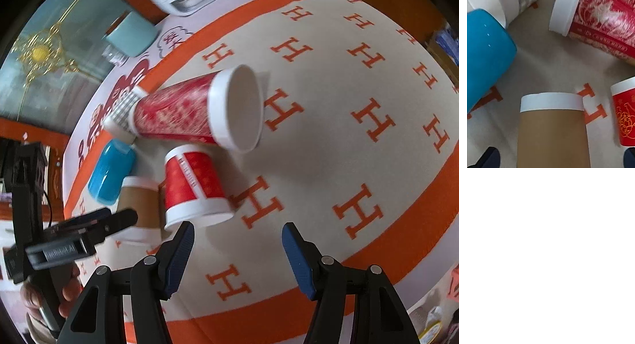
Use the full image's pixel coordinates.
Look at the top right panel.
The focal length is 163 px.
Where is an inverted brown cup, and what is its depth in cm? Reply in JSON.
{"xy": [553, 150], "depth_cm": 11.2}
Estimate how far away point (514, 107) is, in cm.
16.5
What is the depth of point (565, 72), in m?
0.176
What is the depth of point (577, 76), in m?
0.179
